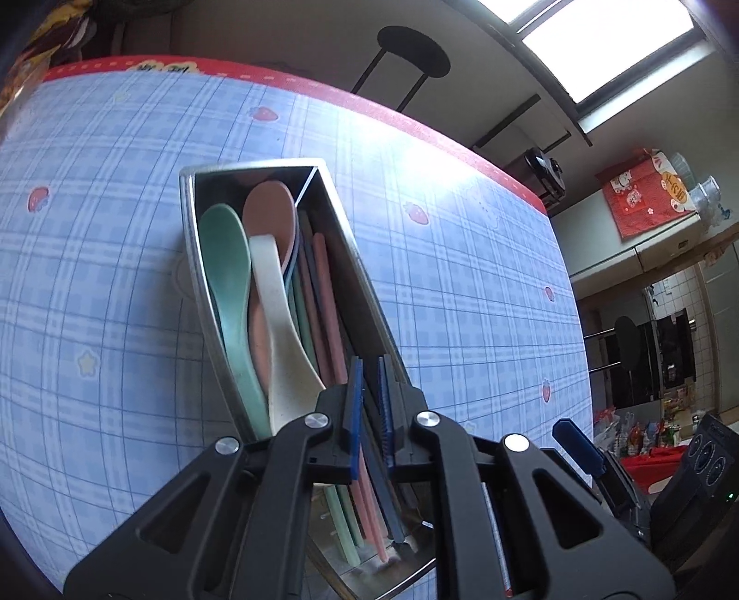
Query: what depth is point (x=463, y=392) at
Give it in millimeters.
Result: Around 225 mm.
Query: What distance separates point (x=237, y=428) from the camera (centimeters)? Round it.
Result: Around 10 cm.
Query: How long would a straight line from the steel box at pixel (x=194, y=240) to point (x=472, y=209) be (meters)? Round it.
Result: Around 0.31 m.
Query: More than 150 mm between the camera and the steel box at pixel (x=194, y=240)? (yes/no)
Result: No.
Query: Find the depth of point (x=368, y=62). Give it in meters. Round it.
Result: Around 0.77 m.
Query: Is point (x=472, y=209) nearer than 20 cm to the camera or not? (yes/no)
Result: No.
